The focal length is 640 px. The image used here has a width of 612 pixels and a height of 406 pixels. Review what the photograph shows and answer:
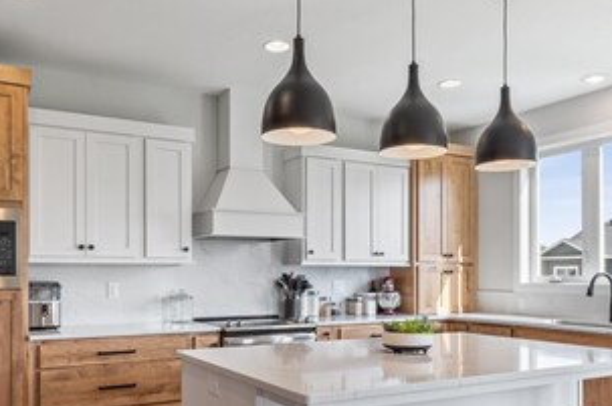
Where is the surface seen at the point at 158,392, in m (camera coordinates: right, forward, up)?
(-0.96, 4.04, -1.23)

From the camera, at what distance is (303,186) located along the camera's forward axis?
5.25m

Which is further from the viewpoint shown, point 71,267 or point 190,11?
point 71,267

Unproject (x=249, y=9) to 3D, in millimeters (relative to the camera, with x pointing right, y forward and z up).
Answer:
(-306, 3574, 1034)

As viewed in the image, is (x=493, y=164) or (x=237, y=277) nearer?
(x=493, y=164)

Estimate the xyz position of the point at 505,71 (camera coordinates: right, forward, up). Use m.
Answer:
(1.33, 4.37, 0.86)

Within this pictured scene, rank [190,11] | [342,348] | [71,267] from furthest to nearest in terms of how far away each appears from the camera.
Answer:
[71,267], [190,11], [342,348]

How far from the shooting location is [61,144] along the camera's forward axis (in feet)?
13.9

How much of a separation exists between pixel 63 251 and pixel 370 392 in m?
2.86

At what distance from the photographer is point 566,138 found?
17.3 ft

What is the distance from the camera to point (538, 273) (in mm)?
5585

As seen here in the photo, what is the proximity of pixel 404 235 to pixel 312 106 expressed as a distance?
3.34 meters

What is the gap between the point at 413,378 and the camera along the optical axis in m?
2.14

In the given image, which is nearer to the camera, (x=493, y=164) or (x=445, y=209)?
(x=493, y=164)

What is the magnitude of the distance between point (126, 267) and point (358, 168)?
211 cm

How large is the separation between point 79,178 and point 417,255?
9.67 feet

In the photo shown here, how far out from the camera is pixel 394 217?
5.69 m

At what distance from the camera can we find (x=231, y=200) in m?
4.79

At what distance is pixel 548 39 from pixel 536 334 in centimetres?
208

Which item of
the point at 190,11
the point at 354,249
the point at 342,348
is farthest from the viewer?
the point at 354,249

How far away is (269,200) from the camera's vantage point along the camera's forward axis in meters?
5.00

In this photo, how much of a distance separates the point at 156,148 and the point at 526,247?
10.8 ft

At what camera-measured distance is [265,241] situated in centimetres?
532
